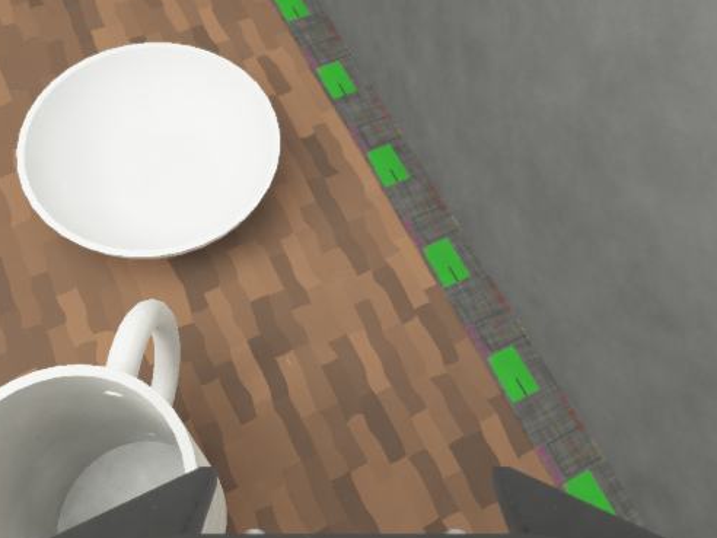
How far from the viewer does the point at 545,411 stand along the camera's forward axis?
980 mm

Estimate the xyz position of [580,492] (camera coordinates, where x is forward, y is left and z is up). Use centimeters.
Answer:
(93.9, -31.0, -31.2)

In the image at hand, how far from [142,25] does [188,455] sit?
0.953 ft

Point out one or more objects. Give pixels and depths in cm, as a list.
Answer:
- bowl (149, 150): 33.7 cm
- mug (54, 458): 23.6 cm

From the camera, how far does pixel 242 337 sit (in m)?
0.307

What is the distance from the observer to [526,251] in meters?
0.930

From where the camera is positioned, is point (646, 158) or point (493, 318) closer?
point (646, 158)

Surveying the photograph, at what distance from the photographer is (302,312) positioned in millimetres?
315

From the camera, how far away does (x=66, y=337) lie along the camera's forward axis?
0.975 ft

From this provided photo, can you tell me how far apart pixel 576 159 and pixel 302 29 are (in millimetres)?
678

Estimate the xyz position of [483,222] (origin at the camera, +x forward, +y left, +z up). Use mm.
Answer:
(1011, -191, 72)

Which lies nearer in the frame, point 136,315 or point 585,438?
point 136,315

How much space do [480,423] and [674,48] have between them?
0.439m

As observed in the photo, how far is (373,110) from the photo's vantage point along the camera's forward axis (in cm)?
116.9

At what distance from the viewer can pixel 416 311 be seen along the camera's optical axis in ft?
1.058

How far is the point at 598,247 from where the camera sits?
2.565ft

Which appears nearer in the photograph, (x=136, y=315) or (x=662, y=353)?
(x=136, y=315)

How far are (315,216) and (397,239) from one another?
1.73 inches
